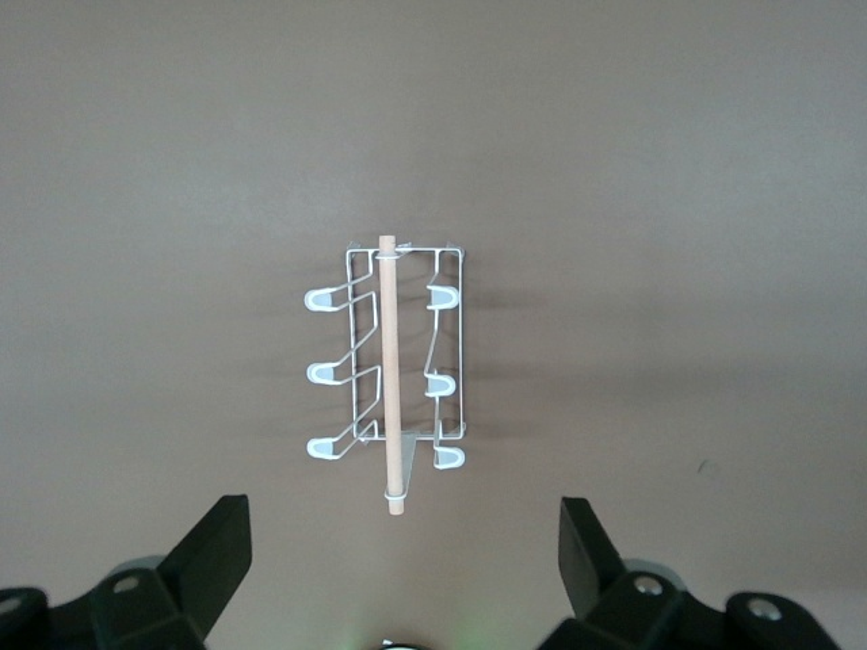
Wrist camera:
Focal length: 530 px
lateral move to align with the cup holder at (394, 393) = 0.03 m to the left
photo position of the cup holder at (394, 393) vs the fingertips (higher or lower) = higher
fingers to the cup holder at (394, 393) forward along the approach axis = 0.29 m
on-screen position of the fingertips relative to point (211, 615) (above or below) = above
